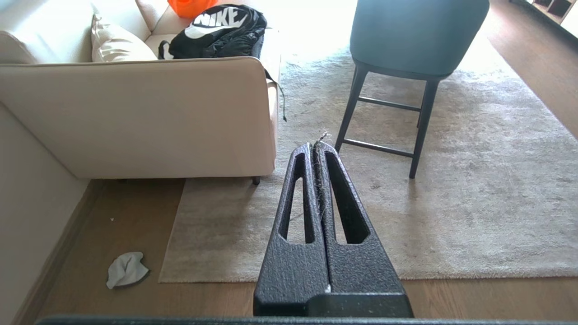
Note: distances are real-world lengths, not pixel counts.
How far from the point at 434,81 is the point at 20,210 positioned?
1.514 metres

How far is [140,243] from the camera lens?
119.1 cm

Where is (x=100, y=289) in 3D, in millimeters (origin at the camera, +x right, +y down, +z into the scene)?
(-706, 463, 1081)

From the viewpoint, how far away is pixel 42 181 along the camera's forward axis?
1071mm

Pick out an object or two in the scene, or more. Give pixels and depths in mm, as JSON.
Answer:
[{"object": "cloth", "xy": [126, 269], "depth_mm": 1080}]

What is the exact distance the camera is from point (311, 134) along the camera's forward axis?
5.076 feet

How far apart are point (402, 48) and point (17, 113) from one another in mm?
1277

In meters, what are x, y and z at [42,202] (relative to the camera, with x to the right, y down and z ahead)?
(-0.911, 0.137, 1.069)

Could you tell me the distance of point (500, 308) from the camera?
3.300 feet

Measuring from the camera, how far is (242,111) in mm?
947

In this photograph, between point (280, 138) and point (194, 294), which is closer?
point (194, 294)

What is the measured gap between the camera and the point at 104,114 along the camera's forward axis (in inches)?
37.38

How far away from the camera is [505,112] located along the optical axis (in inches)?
64.01

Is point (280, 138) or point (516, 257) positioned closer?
point (516, 257)

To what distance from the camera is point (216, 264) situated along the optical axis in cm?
111.9

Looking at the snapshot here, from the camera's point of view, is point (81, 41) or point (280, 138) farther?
point (280, 138)

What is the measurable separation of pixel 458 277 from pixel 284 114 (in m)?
1.122

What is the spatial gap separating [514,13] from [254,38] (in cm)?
247.6
